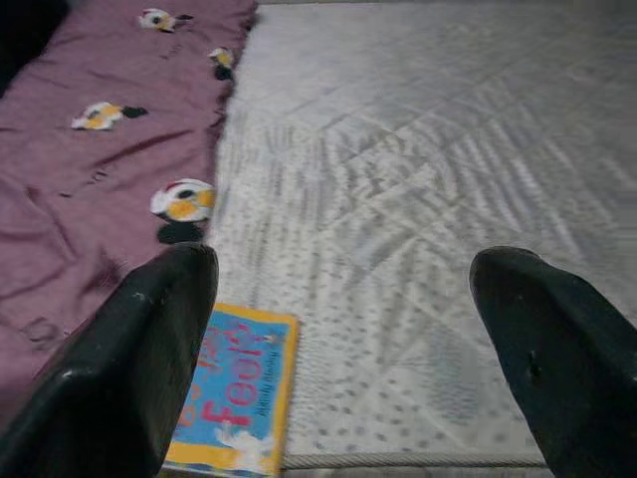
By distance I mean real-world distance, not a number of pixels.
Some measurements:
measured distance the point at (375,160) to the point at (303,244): 22 cm
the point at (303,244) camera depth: 54 cm
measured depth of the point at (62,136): 69 cm
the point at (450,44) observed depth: 102 cm
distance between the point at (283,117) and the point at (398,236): 37 cm
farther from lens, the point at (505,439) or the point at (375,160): the point at (375,160)
